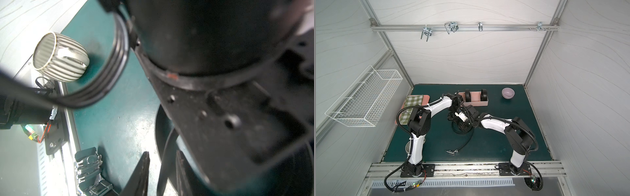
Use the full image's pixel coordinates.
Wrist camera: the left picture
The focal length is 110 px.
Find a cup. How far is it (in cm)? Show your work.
Pixel: (61, 55)
Edges: (52, 78), (69, 37)
Size in pixels = sqrt((69 - 52)^2 + (78 - 37)^2) = 44 px
Actual size ≈ 9.7 cm
Distance from the camera = focal length * actual size / size in pixels = 110 * 9.7 / 44 = 24.2 cm
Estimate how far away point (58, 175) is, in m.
0.248
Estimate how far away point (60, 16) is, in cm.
42.7
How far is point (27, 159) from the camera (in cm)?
30.3
